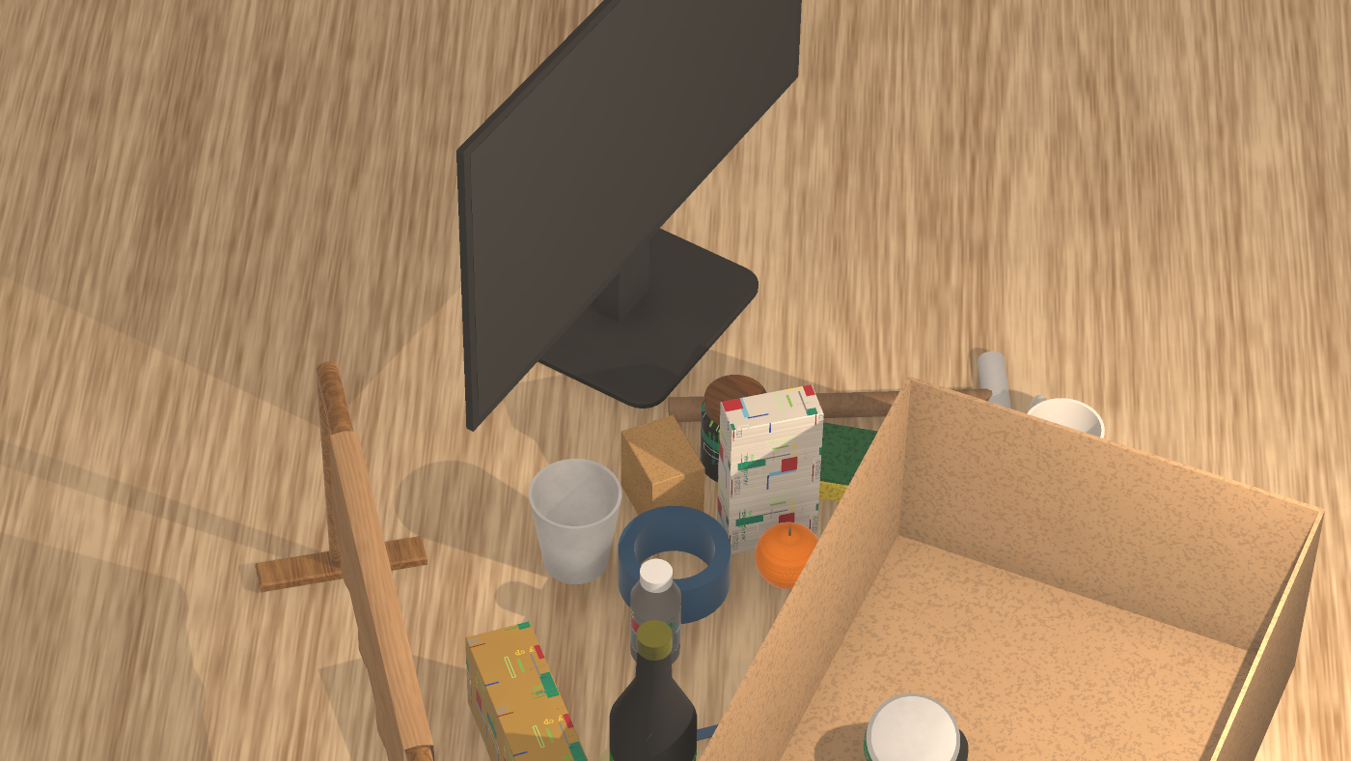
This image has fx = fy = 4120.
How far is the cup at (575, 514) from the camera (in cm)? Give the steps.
Physical span ≈ 11.8 cm
Opposite edges: (575, 459), (575, 583)
Apparent span = 583 - 459 = 124 px
Depth = focal length × physical span / apparent span = 4120 × 11.8 / 124 = 392.1 cm
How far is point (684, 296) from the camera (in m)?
4.147
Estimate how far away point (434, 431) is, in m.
4.032
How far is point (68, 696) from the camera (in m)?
3.800
